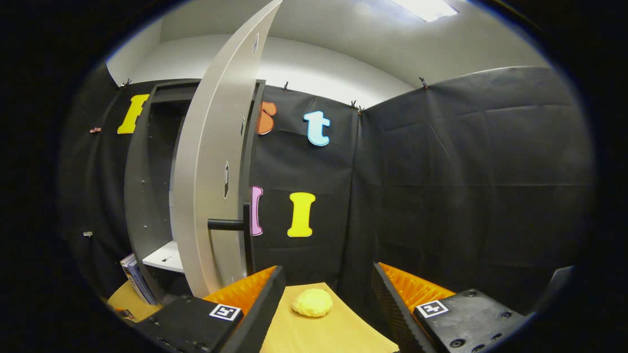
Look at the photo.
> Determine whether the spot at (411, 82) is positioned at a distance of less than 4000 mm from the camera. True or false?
True.
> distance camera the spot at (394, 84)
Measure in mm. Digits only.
1571
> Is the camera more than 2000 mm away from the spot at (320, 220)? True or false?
False.
